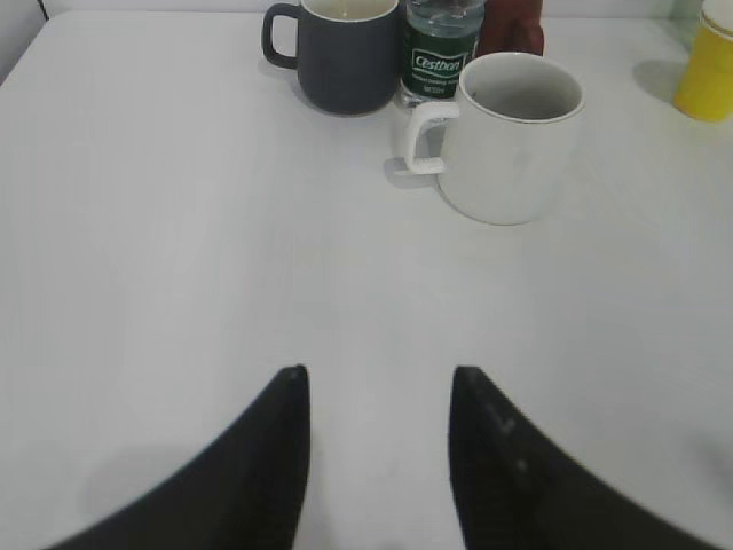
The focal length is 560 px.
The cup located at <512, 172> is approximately 10 centimeters in width.
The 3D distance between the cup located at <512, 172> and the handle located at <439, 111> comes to 6 centimeters.
